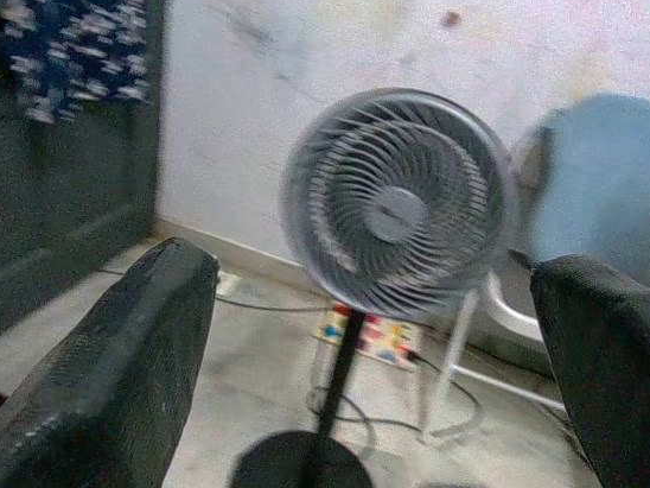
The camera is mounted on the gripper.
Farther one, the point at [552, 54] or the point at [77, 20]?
point at [552, 54]
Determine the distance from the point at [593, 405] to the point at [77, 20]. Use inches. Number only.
42.9
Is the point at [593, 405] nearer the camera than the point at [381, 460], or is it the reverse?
point at [593, 405]
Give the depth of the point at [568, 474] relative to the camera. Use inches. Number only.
42.0
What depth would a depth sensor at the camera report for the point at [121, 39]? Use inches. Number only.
41.2
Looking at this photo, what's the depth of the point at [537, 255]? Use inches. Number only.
42.7
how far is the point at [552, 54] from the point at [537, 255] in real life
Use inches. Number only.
18.0
